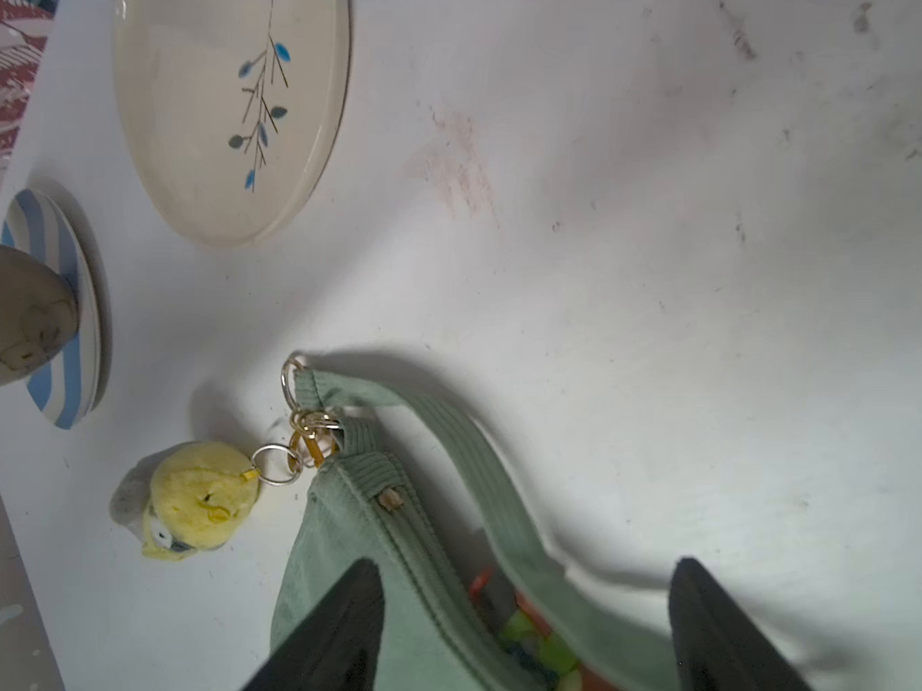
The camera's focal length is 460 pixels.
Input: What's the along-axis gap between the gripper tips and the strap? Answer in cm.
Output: 4.8 centimeters
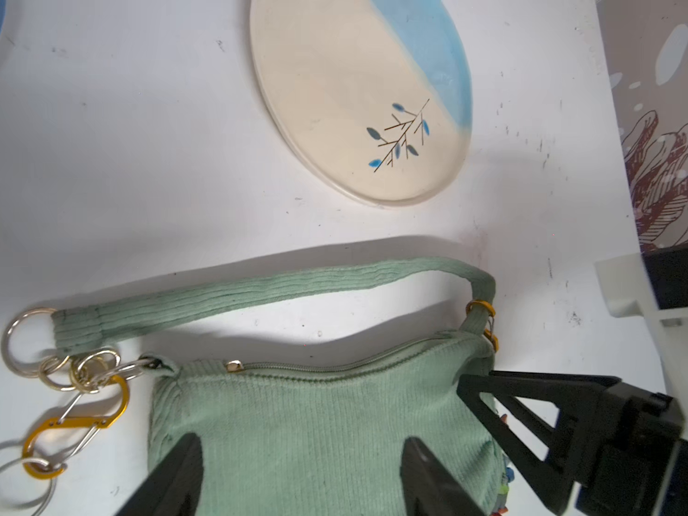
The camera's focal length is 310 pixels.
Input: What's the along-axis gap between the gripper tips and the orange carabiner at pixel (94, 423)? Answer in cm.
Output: 4.8 centimeters
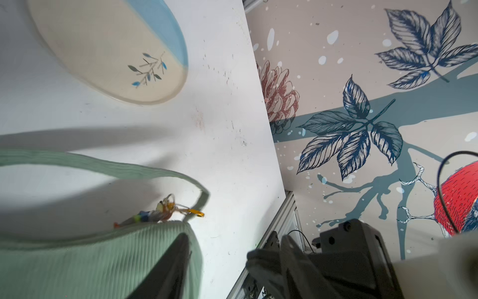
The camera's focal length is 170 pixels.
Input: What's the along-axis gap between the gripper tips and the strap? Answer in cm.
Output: 15.2 centimeters
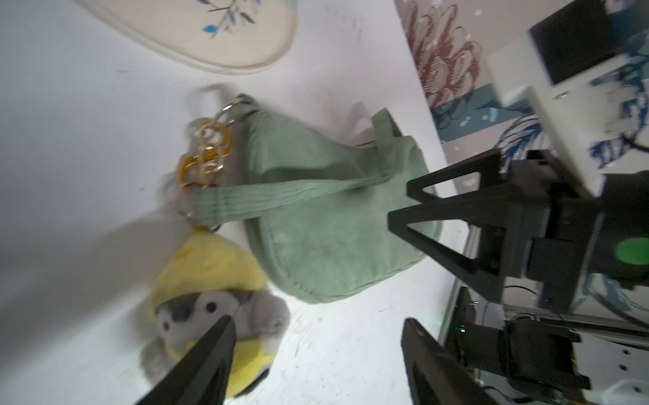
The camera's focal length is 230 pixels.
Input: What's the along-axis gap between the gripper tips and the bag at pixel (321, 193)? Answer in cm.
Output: 10.4 centimeters
